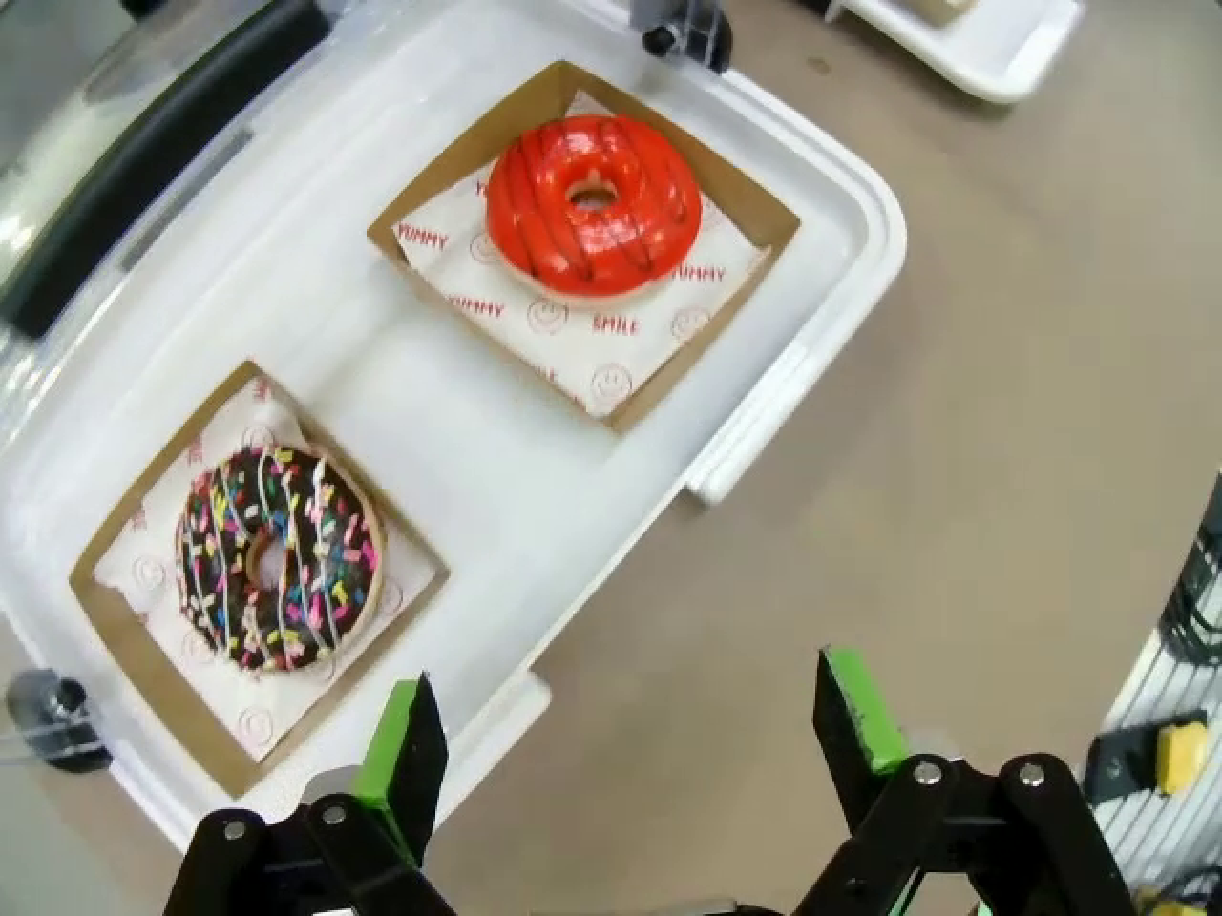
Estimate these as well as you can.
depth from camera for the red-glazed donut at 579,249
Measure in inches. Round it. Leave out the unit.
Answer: 11
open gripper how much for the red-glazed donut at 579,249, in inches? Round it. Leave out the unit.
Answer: 4
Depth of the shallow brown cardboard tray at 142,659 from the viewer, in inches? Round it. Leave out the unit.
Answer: 10
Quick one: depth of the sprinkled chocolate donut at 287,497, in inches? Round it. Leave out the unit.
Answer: 10
